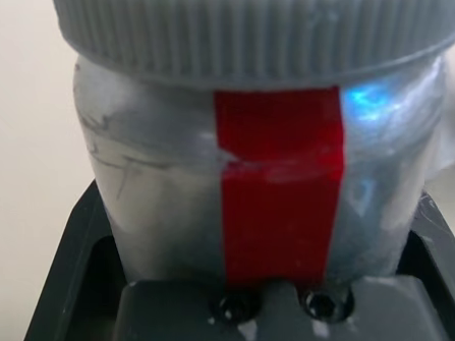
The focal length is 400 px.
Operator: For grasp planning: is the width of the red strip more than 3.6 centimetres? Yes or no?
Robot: No
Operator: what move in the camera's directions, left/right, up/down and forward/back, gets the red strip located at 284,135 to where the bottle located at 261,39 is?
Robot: Left 0.4 centimetres; up 1.2 centimetres; back 0.6 centimetres
